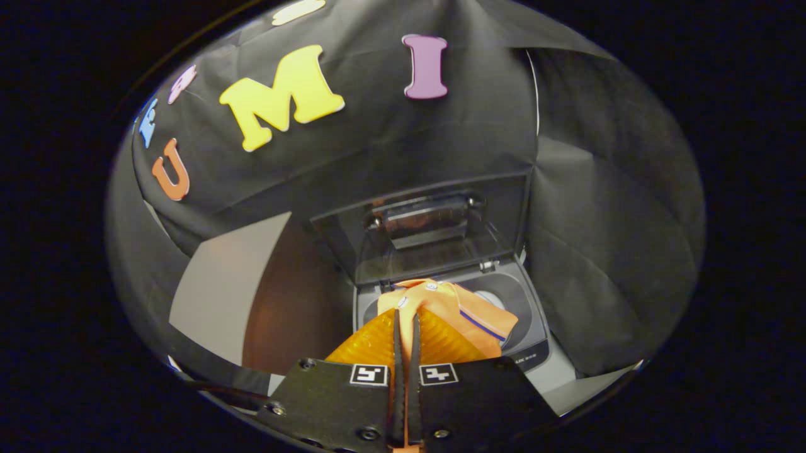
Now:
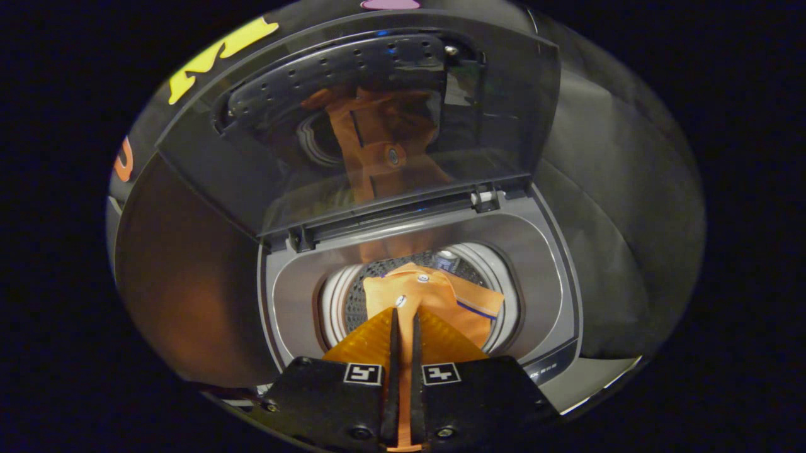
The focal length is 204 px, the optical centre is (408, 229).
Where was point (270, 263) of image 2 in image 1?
[361, 300]
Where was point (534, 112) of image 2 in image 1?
[512, 220]
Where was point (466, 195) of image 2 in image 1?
[477, 265]
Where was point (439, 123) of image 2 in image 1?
[464, 234]
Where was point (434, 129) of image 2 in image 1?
[462, 236]
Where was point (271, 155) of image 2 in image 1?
[386, 244]
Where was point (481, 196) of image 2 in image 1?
[485, 264]
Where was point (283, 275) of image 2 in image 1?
[370, 307]
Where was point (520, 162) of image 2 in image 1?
[510, 243]
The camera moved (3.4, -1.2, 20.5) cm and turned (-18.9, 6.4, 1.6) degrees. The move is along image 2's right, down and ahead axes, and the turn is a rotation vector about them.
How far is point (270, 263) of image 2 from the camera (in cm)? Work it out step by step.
Same point in image 1: (361, 300)
Lens distortion: too large to triangulate
Depth ≈ 21.5 cm
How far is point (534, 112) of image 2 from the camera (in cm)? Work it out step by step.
Same point in image 1: (512, 220)
Lens distortion: too large to triangulate
Depth ≈ 12.7 cm
